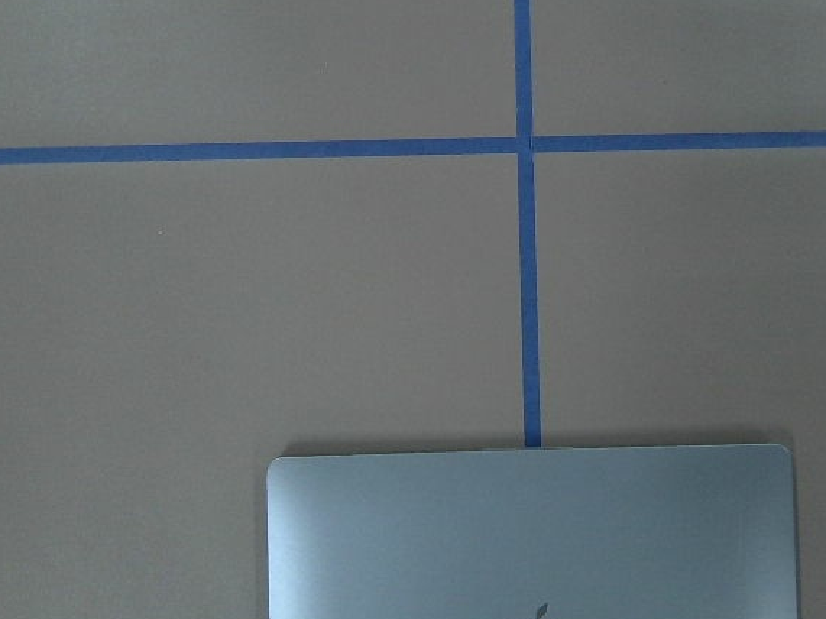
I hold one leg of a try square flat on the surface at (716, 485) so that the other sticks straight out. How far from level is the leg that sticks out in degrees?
89 deg
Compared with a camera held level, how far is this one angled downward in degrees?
87 deg
